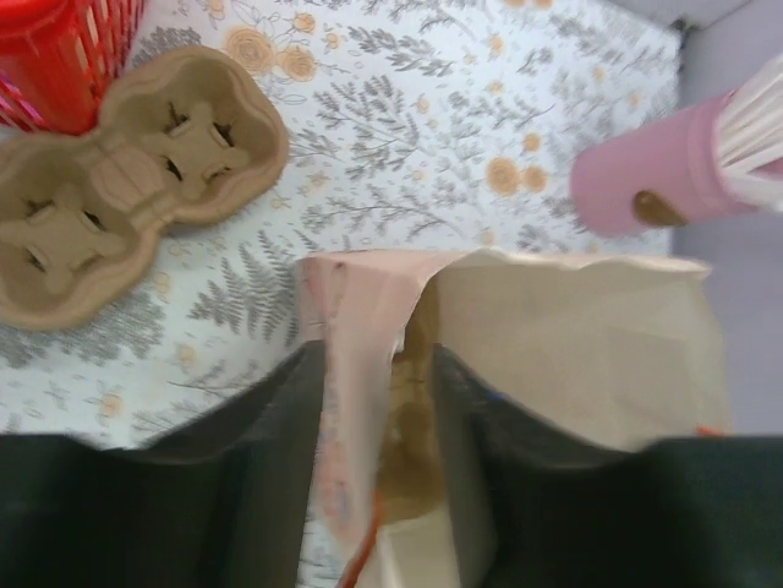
Given the gripper's current pointing direction, how far ahead of the fingertips is the brown cardboard carrier located at (189, 141)?
A. 0.229m
B. 0.163m
C. 0.117m
D. 0.083m
A.

Should the jaws be shifted right to match up with the bag located at (600, 343)?
A. No
B. Yes
B.

How far in front of the tool tip does the bag located at (600, 343) sit along the tool axis, ignoring sideways offset?
A. 0.034m
B. 0.064m
A.

